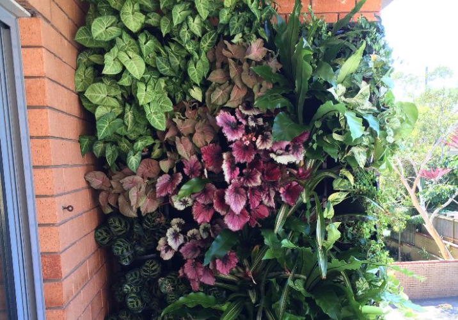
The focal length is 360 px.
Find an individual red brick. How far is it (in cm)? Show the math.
Location: (31, 31)
Edges: (29, 18), (32, 45)
Span in the image = sqrt((32 - 29)**2 + (45 - 18)**2) = 27 px
Real span ~ 7.8 cm
Depth = focal length * real span / span in the image = 360 * 7.8 / 27 = 104.0 cm
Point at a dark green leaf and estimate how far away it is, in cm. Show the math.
Location: (221, 246)
Edges: (203, 264), (234, 232)
Span in the image = sqrt((234 - 203)**2 + (264 - 232)**2) = 45 px
Real span ~ 16.0 cm
Depth = focal length * real span / span in the image = 360 * 16.0 / 45 = 128.0 cm
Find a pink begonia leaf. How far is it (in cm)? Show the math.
Location: (229, 167)
Edges: (227, 152), (230, 182)
Span in the image = sqrt((230 - 227)**2 + (182 - 152)**2) = 30 px
Real span ~ 10.9 cm
Depth = focal length * real span / span in the image = 360 * 10.9 / 30 = 130.8 cm
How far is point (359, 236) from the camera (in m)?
1.391
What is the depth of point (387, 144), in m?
1.354
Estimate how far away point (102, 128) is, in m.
1.264
